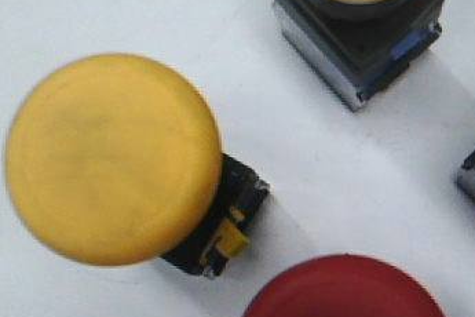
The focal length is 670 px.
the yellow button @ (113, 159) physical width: 3.7cm.
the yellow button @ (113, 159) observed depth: 11.7cm.
